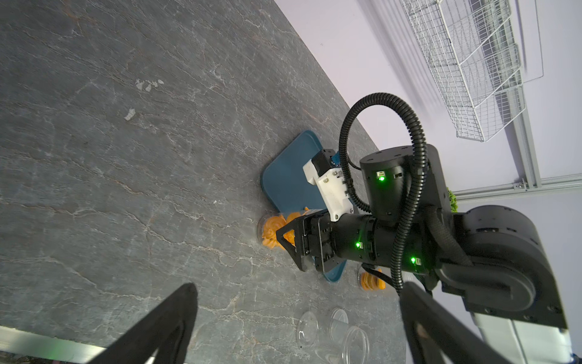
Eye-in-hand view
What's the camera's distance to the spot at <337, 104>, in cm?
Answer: About 64.7 cm.
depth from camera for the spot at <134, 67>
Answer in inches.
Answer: Roughly 11.3 in from the viewpoint.
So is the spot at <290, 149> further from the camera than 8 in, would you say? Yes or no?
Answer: yes
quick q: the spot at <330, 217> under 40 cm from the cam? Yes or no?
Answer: yes
